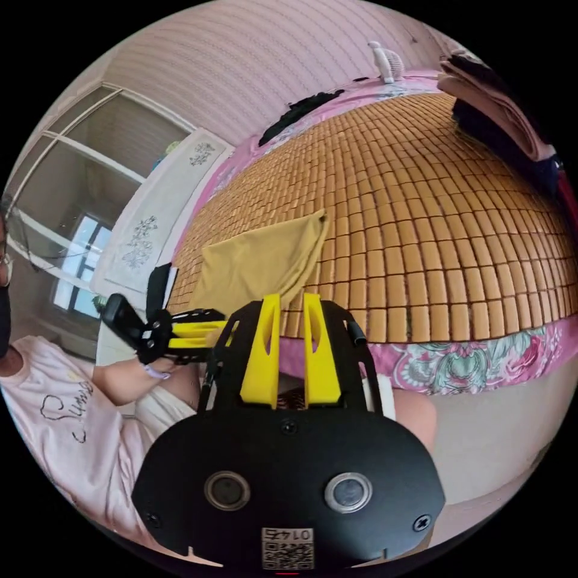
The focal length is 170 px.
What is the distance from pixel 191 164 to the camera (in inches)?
49.24

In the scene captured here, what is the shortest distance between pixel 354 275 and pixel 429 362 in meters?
0.156

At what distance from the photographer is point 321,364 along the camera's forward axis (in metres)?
0.070

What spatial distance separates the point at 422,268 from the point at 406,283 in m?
0.030

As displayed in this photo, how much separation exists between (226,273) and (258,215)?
0.669 ft

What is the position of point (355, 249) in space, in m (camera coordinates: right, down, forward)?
(0.106, -0.072, 0.249)

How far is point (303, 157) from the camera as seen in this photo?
1.546 ft

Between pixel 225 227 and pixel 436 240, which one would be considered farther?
pixel 225 227

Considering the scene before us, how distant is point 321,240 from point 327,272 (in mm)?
70

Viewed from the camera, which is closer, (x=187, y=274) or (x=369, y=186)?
(x=369, y=186)

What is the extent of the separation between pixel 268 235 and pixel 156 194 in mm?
1476

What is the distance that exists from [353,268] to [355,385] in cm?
20.8

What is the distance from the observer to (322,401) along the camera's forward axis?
0.184ft

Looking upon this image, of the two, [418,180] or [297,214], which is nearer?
[418,180]

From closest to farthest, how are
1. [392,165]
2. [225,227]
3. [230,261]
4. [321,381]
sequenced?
[321,381] < [392,165] < [230,261] < [225,227]

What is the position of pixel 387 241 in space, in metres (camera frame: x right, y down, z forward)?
(0.146, -0.079, 0.217)

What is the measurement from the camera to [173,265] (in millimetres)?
1079

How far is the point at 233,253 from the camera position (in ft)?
1.592

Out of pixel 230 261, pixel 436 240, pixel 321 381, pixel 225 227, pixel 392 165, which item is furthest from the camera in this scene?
pixel 225 227

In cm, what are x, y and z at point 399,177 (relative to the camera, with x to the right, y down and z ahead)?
(20.5, -21.6, 22.7)

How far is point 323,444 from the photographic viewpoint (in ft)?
0.126

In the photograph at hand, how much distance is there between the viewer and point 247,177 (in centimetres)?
73.6

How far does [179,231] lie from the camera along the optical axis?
1.222 meters
